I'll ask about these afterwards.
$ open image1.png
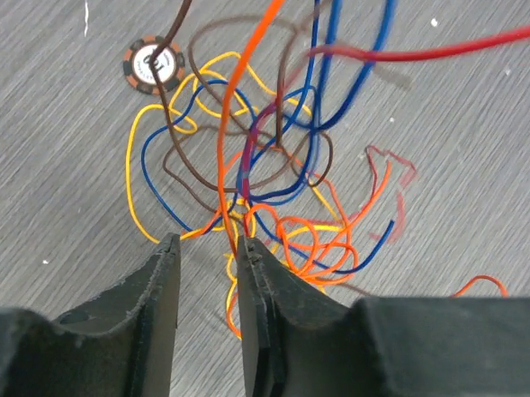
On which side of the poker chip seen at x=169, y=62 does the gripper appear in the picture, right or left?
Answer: Right.
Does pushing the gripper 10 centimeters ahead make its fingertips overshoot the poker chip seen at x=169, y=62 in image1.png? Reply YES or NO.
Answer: NO.
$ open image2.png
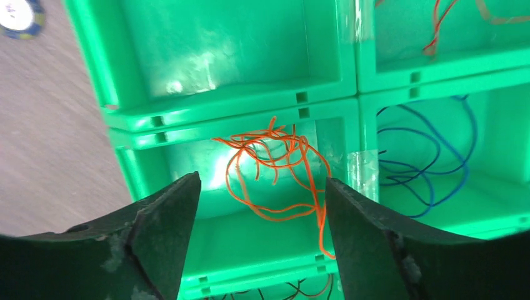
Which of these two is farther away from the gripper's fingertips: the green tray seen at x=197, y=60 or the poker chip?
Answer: The poker chip.
